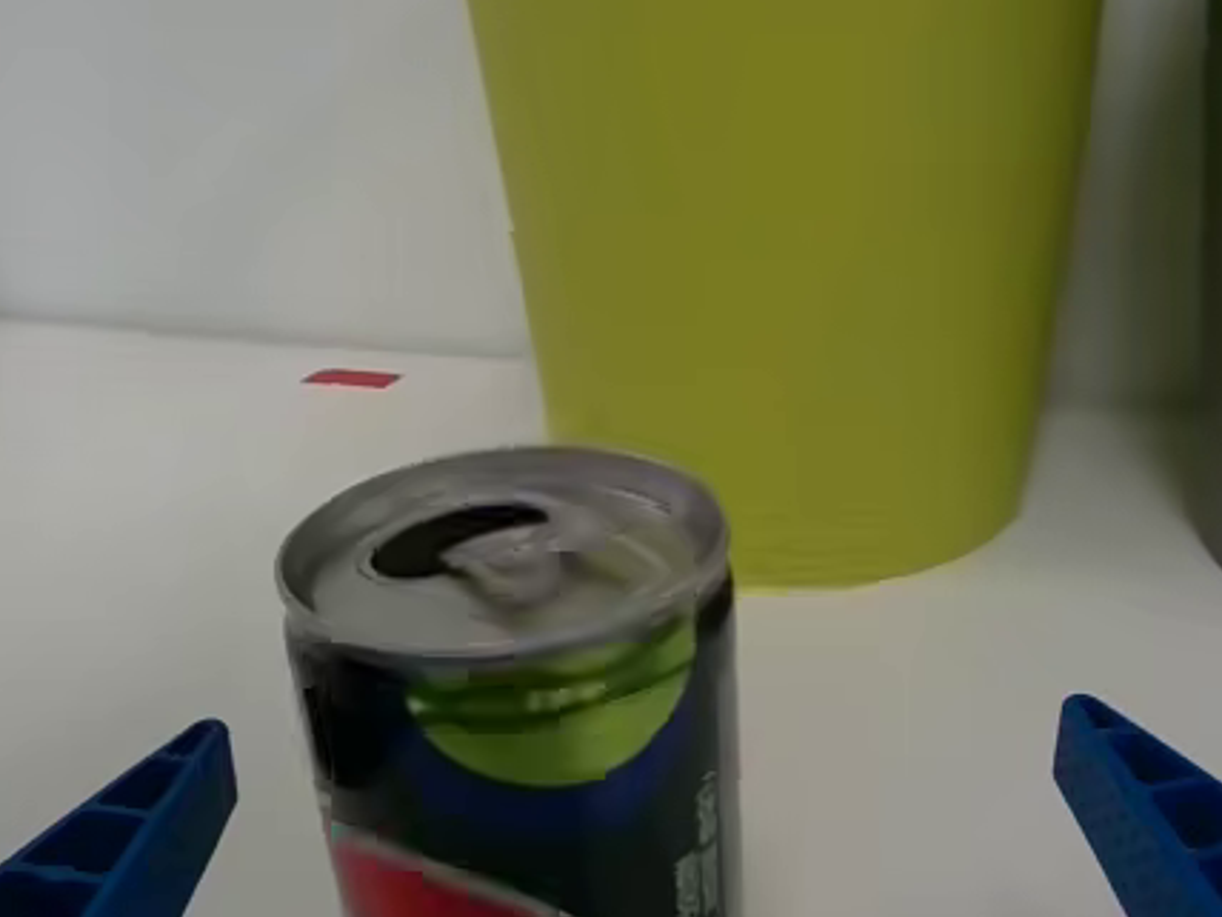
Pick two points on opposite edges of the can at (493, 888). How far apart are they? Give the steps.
Real size: about 4.6 cm
Edge pixels: (343, 909), (736, 855)
Apparent size = sqrt((736 - 343)^2 + (909 - 855)^2) = 397 px
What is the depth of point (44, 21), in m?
0.567
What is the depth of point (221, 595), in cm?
34.0
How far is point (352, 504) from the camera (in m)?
0.140
